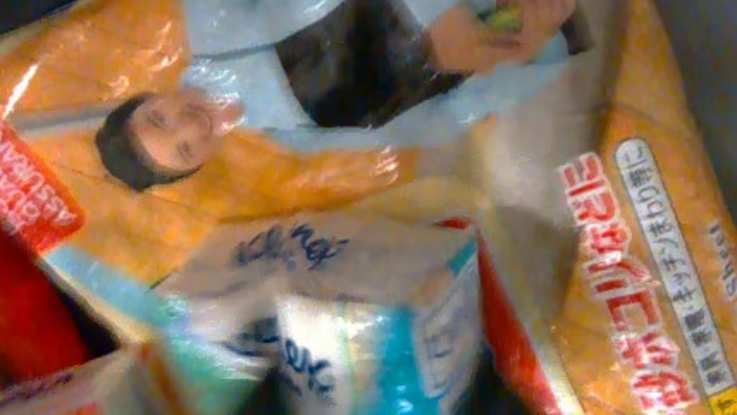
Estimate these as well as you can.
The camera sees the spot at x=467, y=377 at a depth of 0.084 m.
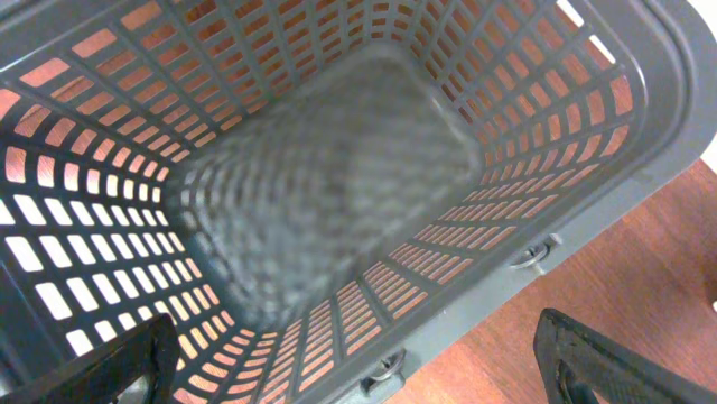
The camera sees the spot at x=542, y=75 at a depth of 0.309 m.
